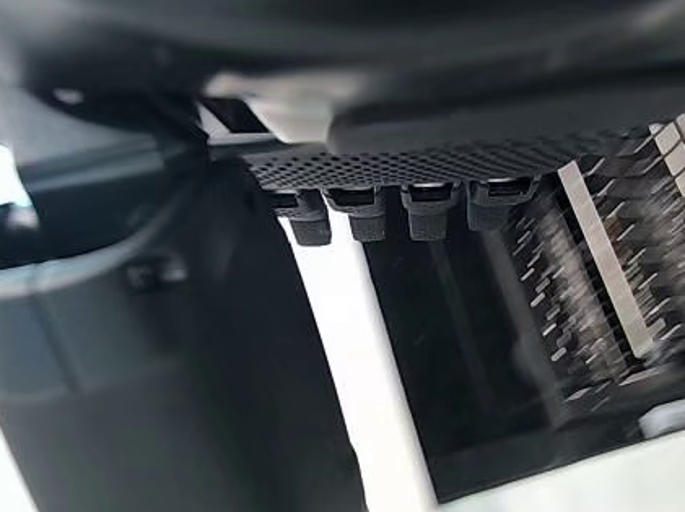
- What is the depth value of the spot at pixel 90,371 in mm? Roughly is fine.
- 48 mm
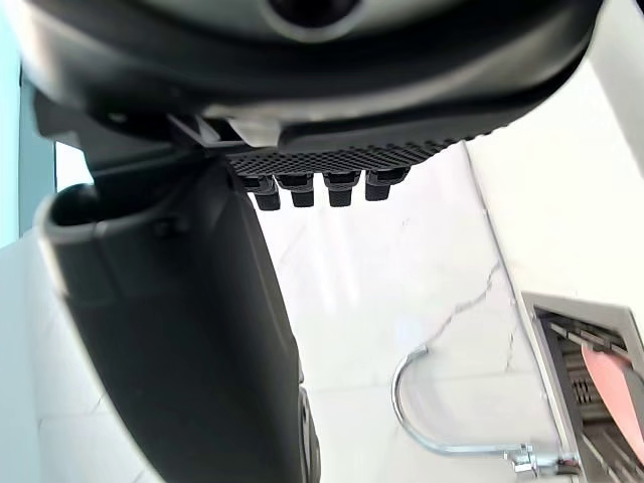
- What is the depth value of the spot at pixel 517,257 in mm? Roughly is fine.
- 580 mm
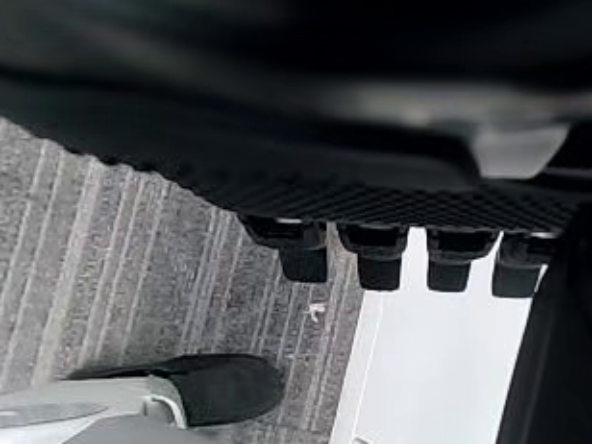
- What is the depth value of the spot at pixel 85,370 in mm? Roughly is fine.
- 594 mm
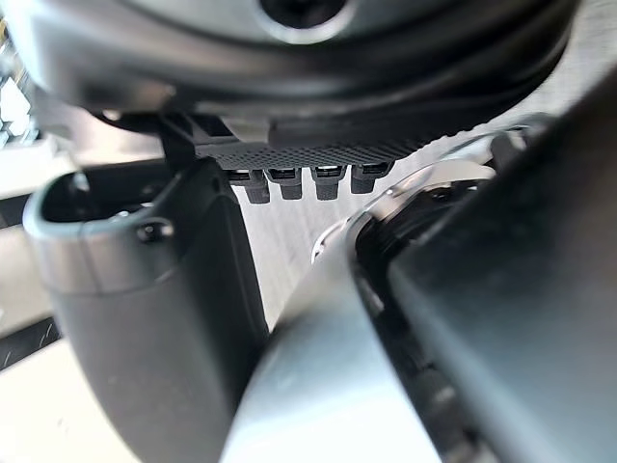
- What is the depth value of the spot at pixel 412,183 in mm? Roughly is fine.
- 143 mm
